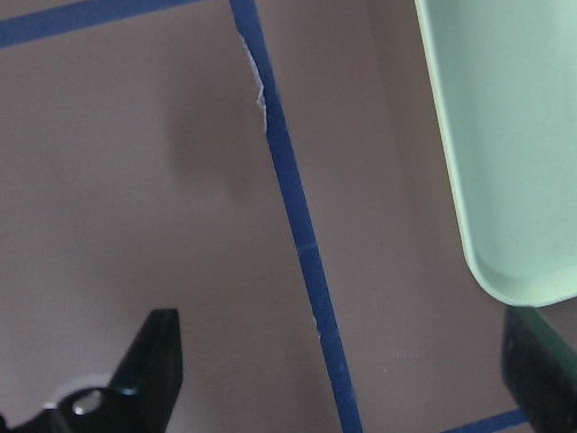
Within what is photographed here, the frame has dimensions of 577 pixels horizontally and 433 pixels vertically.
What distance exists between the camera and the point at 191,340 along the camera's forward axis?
25.1cm

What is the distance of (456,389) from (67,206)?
8.07 inches

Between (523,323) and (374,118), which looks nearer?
(523,323)

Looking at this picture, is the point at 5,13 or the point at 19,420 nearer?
the point at 5,13

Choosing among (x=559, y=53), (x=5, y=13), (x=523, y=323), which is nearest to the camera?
(x=523, y=323)

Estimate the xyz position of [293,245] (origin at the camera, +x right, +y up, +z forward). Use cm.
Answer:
(0.2, -1.3, 24.4)

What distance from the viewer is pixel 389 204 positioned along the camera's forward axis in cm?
24.4

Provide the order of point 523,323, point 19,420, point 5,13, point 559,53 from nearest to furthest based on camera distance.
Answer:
point 523,323, point 5,13, point 559,53, point 19,420

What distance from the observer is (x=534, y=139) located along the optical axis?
242 millimetres

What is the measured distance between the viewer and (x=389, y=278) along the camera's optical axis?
9.98 inches

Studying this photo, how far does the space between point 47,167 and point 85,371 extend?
0.309ft

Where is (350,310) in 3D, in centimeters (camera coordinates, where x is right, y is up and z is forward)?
(2.9, -4.4, 25.6)

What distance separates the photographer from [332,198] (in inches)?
9.47

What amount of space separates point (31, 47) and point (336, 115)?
0.126m

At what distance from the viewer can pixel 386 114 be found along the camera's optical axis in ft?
0.765

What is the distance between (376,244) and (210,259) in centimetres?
7.6

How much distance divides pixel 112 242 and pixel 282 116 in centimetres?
9.1

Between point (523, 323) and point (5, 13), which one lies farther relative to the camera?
point (5, 13)

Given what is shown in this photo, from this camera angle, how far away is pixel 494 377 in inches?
10.80

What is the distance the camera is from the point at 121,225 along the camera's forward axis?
0.767ft

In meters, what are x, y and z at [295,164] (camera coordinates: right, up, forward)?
(0.003, 0.023, 0.235)

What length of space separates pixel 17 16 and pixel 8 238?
91 millimetres

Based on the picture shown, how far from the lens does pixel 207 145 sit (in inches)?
9.00
